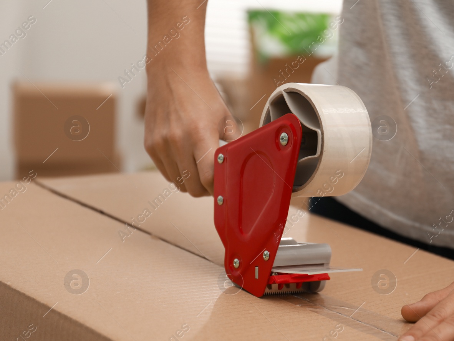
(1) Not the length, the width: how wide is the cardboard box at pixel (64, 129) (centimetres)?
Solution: About 28 cm.
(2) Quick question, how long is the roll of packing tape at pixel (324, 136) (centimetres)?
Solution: About 11 cm.
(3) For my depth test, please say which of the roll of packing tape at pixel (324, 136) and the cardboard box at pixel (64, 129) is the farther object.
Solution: The cardboard box.
